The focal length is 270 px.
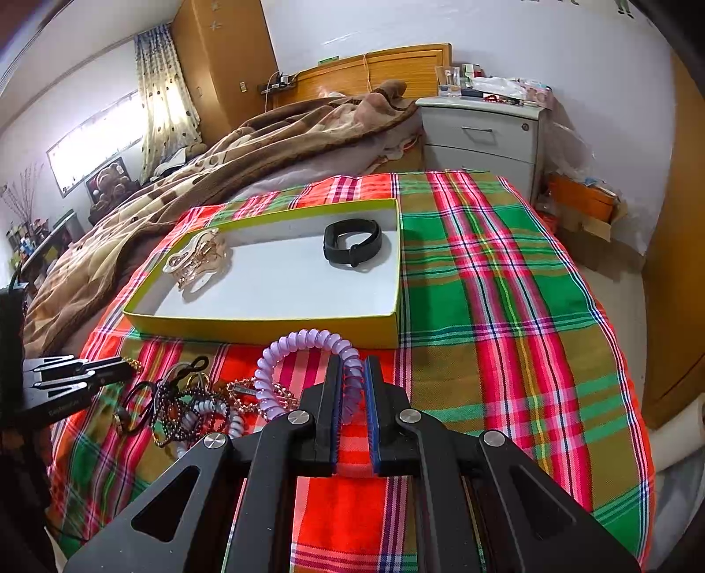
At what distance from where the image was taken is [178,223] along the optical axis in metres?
0.448

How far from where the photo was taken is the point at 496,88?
62.4 centimetres

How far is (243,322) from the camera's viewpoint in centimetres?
17.0

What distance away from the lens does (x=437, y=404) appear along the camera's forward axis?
0.140m

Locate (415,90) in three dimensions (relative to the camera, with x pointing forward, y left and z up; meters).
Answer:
(0.972, -0.303, 0.960)

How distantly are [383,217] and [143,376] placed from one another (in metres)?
0.281

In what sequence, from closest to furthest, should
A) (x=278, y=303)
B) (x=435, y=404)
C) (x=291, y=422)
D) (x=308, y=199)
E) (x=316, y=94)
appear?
(x=291, y=422) < (x=435, y=404) < (x=278, y=303) < (x=308, y=199) < (x=316, y=94)

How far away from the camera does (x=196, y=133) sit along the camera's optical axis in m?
1.918

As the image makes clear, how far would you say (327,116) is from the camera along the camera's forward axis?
0.957 metres

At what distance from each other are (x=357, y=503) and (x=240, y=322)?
133 mm

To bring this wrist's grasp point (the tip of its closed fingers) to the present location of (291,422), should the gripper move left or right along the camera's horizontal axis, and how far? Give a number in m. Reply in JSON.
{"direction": "left", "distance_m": 0.019}

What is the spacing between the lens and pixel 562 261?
0.192 metres

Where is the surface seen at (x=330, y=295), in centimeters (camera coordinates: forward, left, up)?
(21.7, 1.6, 0.1)

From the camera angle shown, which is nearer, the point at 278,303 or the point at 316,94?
the point at 278,303

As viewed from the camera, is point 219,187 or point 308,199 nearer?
point 308,199

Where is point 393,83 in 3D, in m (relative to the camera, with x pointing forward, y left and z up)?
(0.789, -0.161, 0.806)

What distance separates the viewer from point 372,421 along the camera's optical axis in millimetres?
78

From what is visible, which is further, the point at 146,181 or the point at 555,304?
the point at 146,181

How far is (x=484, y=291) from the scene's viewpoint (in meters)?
0.189

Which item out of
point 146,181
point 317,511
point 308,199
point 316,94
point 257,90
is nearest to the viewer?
point 317,511

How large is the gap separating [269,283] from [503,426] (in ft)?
0.714

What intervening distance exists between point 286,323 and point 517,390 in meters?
0.147

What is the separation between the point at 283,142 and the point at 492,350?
0.716 meters

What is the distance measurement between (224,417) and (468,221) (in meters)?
0.278

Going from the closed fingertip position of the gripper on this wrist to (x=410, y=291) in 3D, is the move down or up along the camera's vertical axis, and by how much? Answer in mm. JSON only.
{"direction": "up", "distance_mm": 40}

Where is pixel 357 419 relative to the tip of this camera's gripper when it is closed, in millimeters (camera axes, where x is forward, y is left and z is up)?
(14, -3, -34)

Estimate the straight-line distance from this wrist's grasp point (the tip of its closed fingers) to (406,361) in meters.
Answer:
0.049
